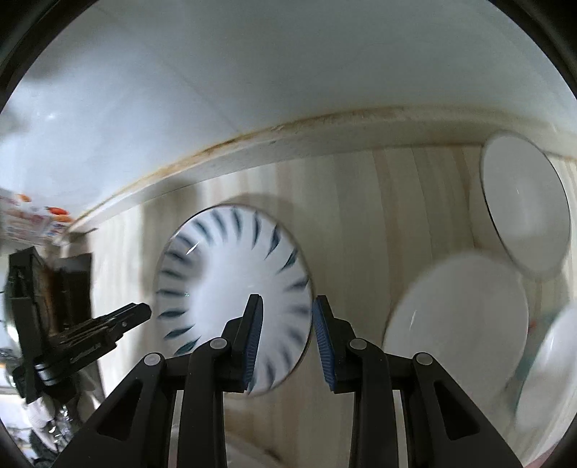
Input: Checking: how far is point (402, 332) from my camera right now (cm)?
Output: 16.1 cm.
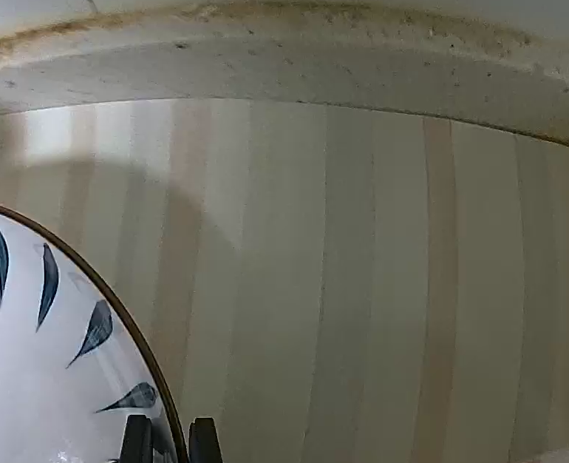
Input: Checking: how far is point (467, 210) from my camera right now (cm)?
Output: 16.3 cm.
